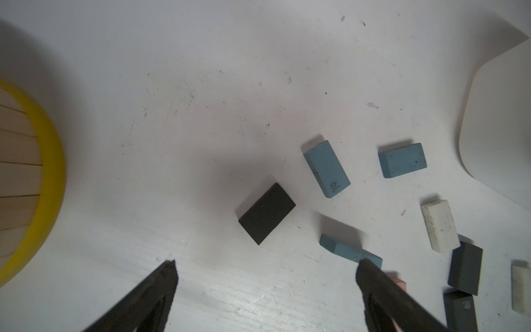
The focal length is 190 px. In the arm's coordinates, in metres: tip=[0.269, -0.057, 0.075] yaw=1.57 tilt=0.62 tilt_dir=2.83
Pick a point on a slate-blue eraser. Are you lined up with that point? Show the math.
Slate-blue eraser: at (349, 251)
Spot straight below the gripper: (249, 237)
Gap right in the image ~ 0.077 m
Gap up in the image ~ -0.011 m
Image right, in the arm's axes = (cos(yaw), sin(yaw)) = (cos(1.57), sin(1.57)) = (0.001, 1.000)
Image up, in the arm's axes = (-sin(yaw), cos(yaw)) = (-1.000, 0.001)
Move = gap right * image right + gap up * image up = 0.077 * (0.001, 1.000) + (-0.011) * (-1.000, 0.001) = (0.011, 0.077) m
New position = tip + move = (0.269, -0.057) + (0.011, 0.077) = (0.280, 0.020) m
Distance to move = sqrt(0.011**2 + 0.077**2) = 0.078 m
Lined up (within 0.02 m)? 0.078 >= 0.02, so no
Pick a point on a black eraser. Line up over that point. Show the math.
Black eraser: at (271, 208)
Spot straight below the gripper: (249, 237)
Gap right in the image ~ 0.018 m
Gap up in the image ~ 0.021 m
Image right, in the arm's axes = (cos(yaw), sin(yaw)) = (cos(1.57), sin(1.57)) = (0.001, 1.000)
Image up, in the arm's axes = (-sin(yaw), cos(yaw)) = (-1.000, 0.001)
Move = gap right * image right + gap up * image up = 0.018 * (0.001, 1.000) + 0.021 * (-1.000, 0.001) = (-0.021, 0.018) m
New position = tip + move = (0.269, -0.057) + (-0.021, 0.018) = (0.248, -0.039) m
Distance to move = sqrt((-0.021)**2 + 0.018**2) = 0.028 m
Lined up already (within 0.02 m)? 0.028 >= 0.02, so no
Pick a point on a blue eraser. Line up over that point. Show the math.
Blue eraser: at (327, 170)
Spot straight below the gripper: (249, 237)
Gap right in the image ~ 0.070 m
Gap up in the image ~ 0.052 m
Image right, in the arm's axes = (cos(yaw), sin(yaw)) = (cos(1.57), sin(1.57)) = (0.001, 1.000)
Image up, in the arm's axes = (-sin(yaw), cos(yaw)) = (-1.000, 0.001)
Move = gap right * image right + gap up * image up = 0.070 * (0.001, 1.000) + 0.052 * (-1.000, 0.001) = (-0.052, 0.070) m
New position = tip + move = (0.269, -0.057) + (-0.052, 0.070) = (0.217, 0.013) m
Distance to move = sqrt((-0.052)**2 + 0.070**2) = 0.087 m
Lined up already (within 0.02 m)? 0.087 >= 0.02, so no
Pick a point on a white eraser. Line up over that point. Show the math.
White eraser: at (437, 218)
Spot straight below the gripper: (249, 237)
Gap right in the image ~ 0.186 m
Gap up in the image ~ 0.008 m
Image right, in the arm's axes = (cos(yaw), sin(yaw)) = (cos(1.57), sin(1.57)) = (0.001, 1.000)
Image up, in the arm's axes = (-sin(yaw), cos(yaw)) = (-1.000, 0.001)
Move = gap right * image right + gap up * image up = 0.186 * (0.001, 1.000) + 0.008 * (-1.000, 0.001) = (-0.008, 0.186) m
New position = tip + move = (0.269, -0.057) + (-0.008, 0.186) = (0.261, 0.129) m
Distance to move = sqrt((-0.008)**2 + 0.186**2) = 0.186 m
Lined up already (within 0.02 m)? 0.186 >= 0.02, so no
